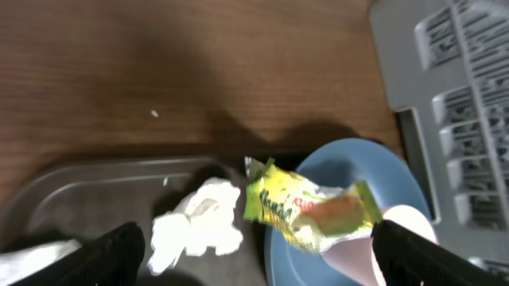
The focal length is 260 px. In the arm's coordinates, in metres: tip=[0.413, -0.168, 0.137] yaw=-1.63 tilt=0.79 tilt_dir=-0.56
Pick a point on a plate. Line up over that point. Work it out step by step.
Plate: pixel (352, 160)
Spot straight below the gripper: (188, 216)
Offset right in the image ~ 0.176 m
Offset up in the image ~ 0.058 m
Image right, in the arm's axes = (cos(yaw), sin(yaw)) = (cos(-1.63), sin(-1.63)) = (-0.059, -0.998)
Image up, in the arm's axes = (-sin(yaw), cos(yaw)) = (0.998, -0.059)
Move = offset right * image right + offset up * image up = 0.176 * (-0.059, -0.998) + 0.058 * (0.998, -0.059) = (0.048, -0.179) m
New position = tip + move = (0.413, -0.168) + (0.048, -0.179) = (0.461, -0.347) m
Distance to move = sqrt(0.048**2 + (-0.179)**2) = 0.185 m
Already lined up (within 0.02 m)? 0.185 >= 0.02, so no
